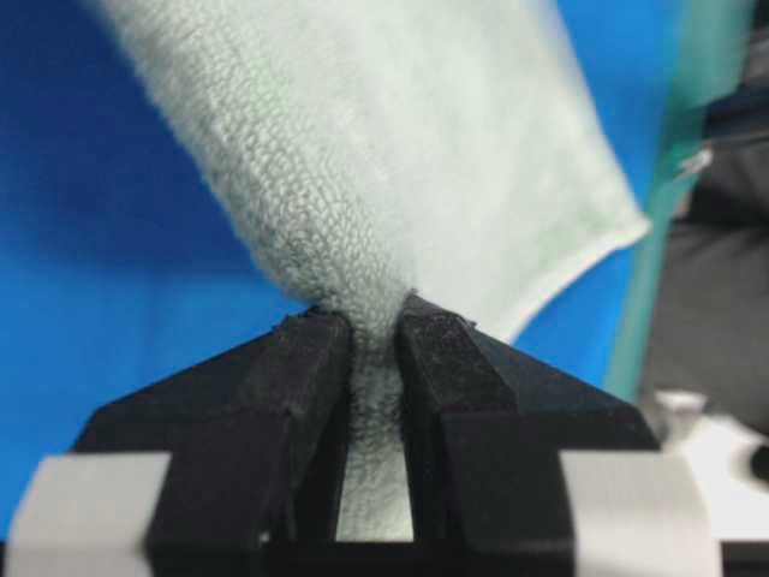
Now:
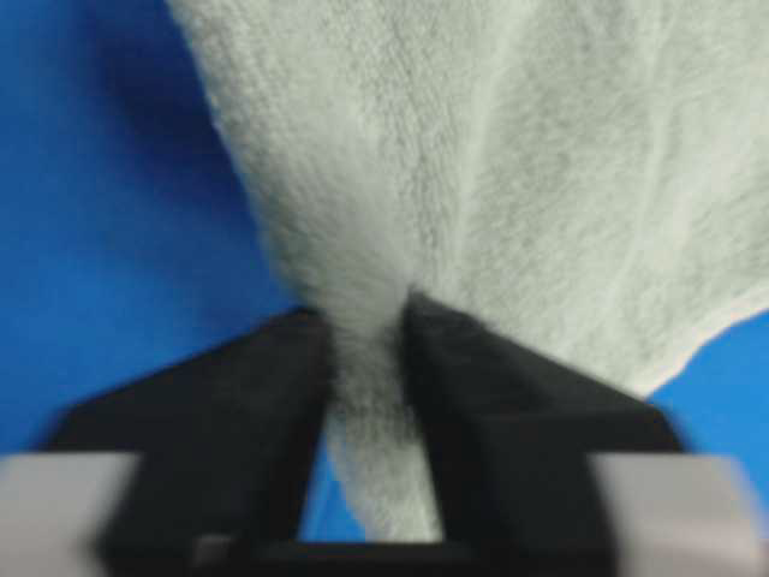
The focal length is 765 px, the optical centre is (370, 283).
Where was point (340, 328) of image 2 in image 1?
moved
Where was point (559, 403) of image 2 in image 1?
on the gripper
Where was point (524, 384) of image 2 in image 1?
on the gripper
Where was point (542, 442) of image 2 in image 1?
on the gripper
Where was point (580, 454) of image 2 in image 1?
on the gripper
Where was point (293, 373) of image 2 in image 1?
on the gripper
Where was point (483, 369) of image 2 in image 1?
on the gripper
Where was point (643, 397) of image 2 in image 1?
on the gripper
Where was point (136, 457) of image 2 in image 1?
on the gripper
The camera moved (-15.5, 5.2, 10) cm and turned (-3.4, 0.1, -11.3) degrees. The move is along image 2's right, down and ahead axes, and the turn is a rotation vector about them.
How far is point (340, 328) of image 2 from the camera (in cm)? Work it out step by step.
Same point in image 1: it moved, so can't triangulate
Depth ≈ 14.9 cm
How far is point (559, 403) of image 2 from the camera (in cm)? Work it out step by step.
Same point in image 1: it moves with the camera, so can't triangulate
Depth ≈ 10.0 cm
